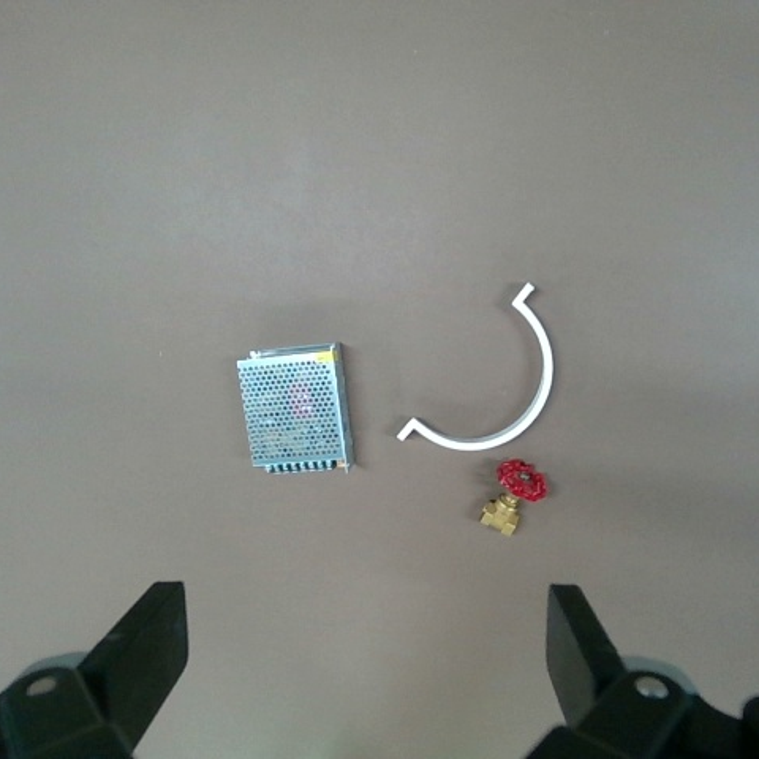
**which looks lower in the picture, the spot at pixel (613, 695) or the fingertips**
The spot at pixel (613, 695)

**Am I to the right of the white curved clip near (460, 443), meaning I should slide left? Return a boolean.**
False

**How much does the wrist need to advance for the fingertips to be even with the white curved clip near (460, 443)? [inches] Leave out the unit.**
17.4

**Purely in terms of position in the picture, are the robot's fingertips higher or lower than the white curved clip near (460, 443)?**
Lower

